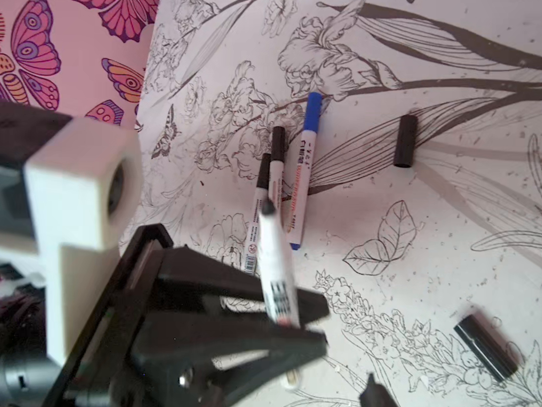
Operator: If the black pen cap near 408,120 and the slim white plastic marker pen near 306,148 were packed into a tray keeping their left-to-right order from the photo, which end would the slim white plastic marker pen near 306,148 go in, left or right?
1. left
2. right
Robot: 1.
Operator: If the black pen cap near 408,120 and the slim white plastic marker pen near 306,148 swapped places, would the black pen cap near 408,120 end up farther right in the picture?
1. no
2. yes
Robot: 1.
